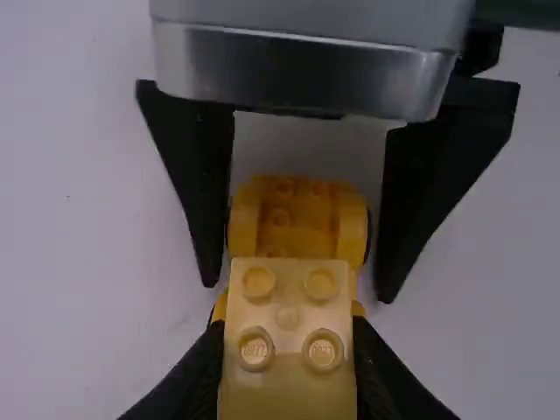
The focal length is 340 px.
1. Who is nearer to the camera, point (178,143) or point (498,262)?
point (178,143)
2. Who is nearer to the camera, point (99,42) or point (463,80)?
point (463,80)
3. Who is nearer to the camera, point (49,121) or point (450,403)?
point (450,403)
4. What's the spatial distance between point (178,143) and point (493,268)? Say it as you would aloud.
one hundred fifty-four millimetres
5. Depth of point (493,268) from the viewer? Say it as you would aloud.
one hundred sixty-five millimetres
